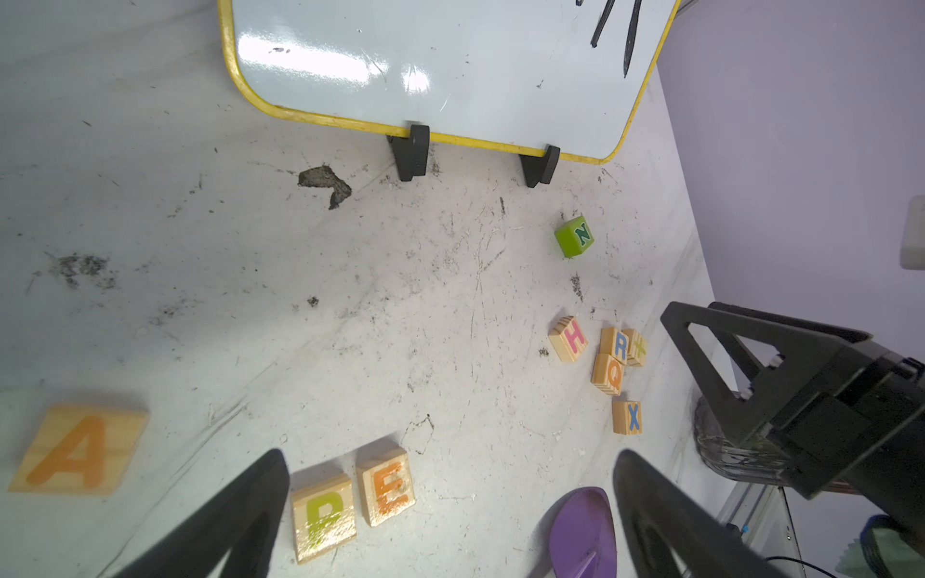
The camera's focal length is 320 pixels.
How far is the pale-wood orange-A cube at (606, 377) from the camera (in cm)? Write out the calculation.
Real size ≈ 3.5 cm
Opposite edges: (604, 392), (611, 356)
Size in pixels = √((611 − 604)² + (392 − 356)²) = 37 px
Depth = focal length × real size ÷ size in pixels = 320 × 3.5 ÷ 37 = 30.3 cm
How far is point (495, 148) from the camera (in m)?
0.270
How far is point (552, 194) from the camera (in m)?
0.344
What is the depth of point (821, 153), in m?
0.472
